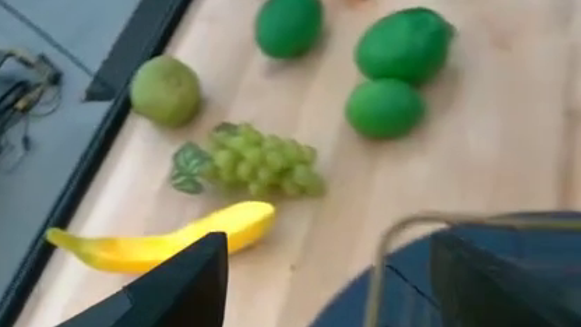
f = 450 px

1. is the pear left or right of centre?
left
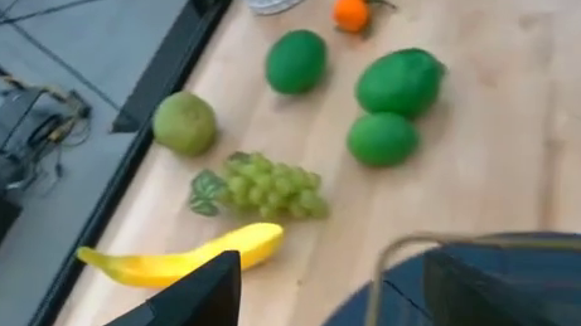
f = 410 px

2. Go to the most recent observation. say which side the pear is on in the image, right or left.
left
